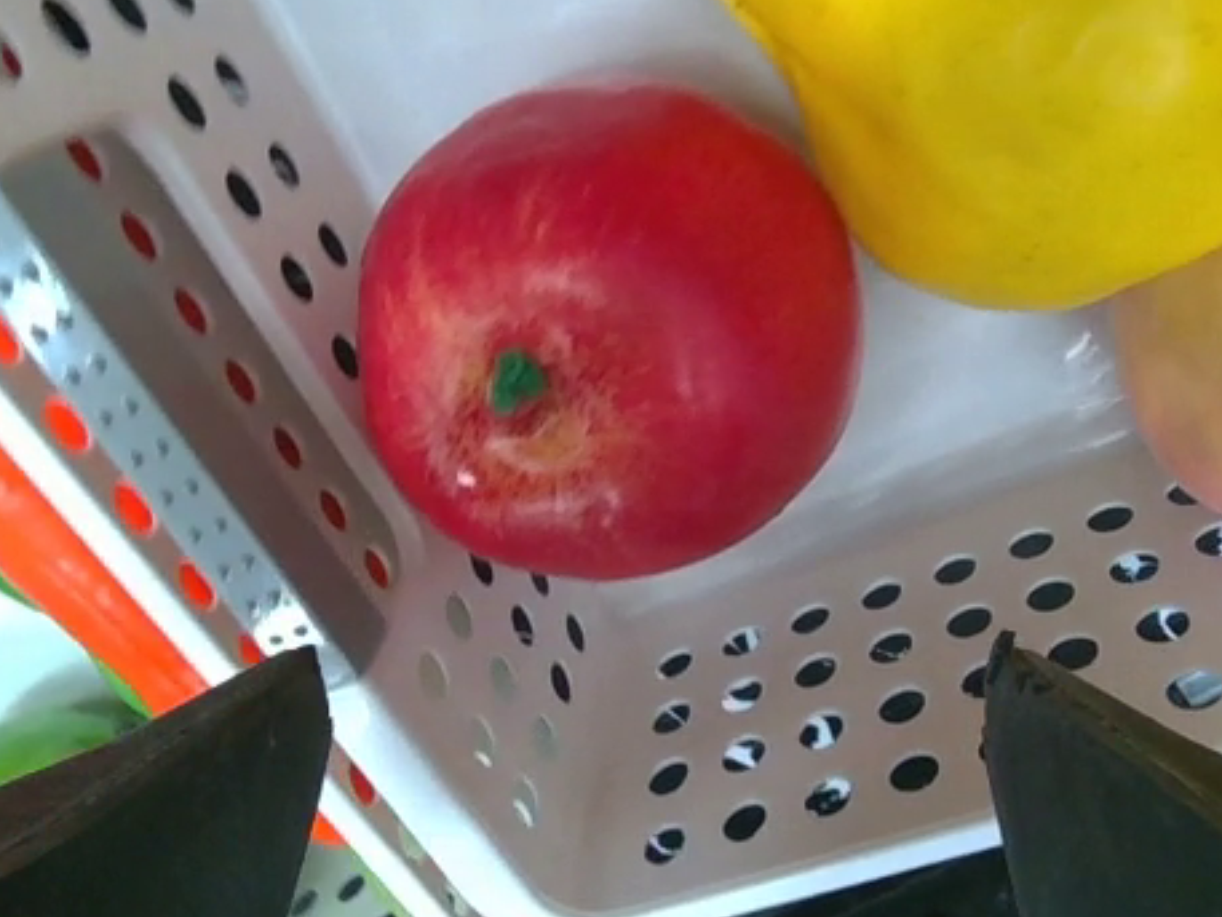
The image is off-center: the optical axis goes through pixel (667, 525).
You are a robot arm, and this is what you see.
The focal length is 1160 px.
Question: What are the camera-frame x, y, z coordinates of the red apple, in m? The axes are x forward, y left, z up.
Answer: (0.147, 0.008, 0.024)

